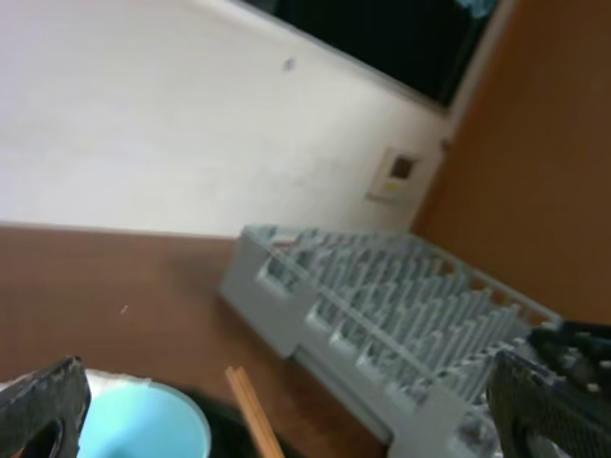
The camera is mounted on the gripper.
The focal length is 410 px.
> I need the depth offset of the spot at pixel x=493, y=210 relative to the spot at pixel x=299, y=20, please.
Around 294 mm
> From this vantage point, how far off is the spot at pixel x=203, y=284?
Around 595 mm
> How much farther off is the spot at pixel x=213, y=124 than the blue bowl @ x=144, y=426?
Around 397 mm
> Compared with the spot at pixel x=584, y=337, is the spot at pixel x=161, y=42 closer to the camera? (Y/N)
N
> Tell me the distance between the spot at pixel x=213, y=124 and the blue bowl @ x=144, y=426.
Around 500 mm
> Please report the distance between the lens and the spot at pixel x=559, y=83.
Around 933 mm
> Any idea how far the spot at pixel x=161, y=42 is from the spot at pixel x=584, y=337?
Around 590 mm
